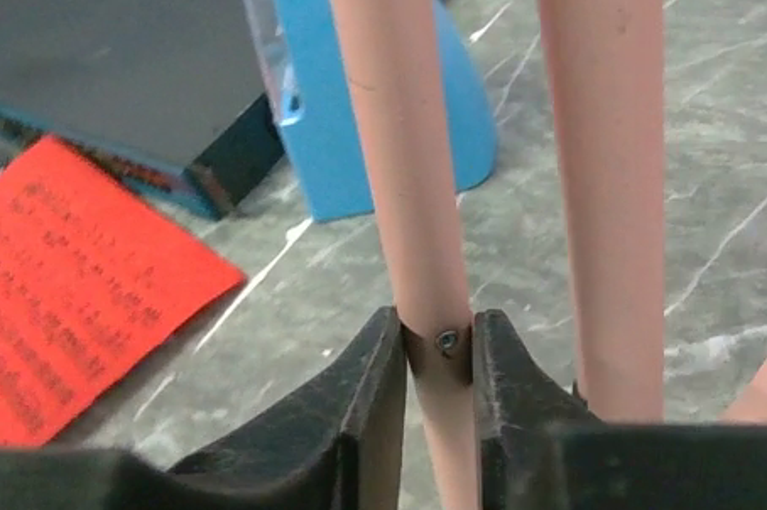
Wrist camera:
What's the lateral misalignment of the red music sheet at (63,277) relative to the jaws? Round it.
24 centimetres to the left
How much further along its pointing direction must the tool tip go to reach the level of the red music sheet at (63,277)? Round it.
About 18 centimetres
